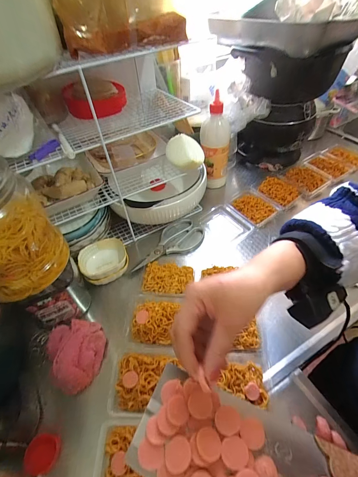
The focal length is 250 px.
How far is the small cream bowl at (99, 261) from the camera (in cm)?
52.2
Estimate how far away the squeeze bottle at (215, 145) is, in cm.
64.5
